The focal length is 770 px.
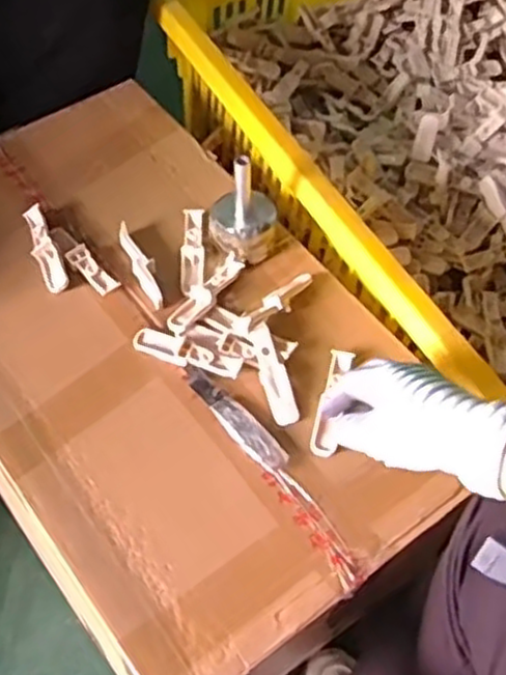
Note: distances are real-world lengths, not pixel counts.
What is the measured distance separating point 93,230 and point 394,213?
1.094ft

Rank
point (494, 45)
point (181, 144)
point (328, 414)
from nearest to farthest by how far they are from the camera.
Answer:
point (328, 414) → point (181, 144) → point (494, 45)

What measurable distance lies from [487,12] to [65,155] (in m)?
0.650

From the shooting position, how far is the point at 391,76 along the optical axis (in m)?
1.062

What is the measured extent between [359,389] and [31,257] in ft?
1.157

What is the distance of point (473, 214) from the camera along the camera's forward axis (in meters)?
0.905

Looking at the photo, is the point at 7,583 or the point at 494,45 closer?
the point at 7,583

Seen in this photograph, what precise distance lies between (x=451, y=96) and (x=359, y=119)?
0.120 meters

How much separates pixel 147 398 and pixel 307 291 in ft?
0.611

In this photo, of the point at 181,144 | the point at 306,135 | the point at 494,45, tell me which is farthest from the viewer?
the point at 494,45

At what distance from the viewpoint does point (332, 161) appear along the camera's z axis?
35.44 inches

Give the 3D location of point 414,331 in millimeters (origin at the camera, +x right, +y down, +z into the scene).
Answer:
(137, -5, 663)

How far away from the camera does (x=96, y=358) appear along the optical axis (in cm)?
68.1

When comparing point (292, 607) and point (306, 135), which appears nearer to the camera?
point (292, 607)

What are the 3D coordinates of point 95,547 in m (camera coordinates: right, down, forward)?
(-0.121, 0.162, 0.581)

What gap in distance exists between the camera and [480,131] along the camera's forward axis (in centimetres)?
94.9

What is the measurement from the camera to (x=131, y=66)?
87.9 cm

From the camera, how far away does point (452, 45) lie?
1067 mm

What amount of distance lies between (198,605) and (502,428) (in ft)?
0.851

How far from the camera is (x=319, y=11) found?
41.85 inches

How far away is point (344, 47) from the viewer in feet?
3.556

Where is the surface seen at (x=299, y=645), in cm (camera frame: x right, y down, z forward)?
(4.7, 31.5, 77.4)

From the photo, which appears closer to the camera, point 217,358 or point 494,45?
point 217,358
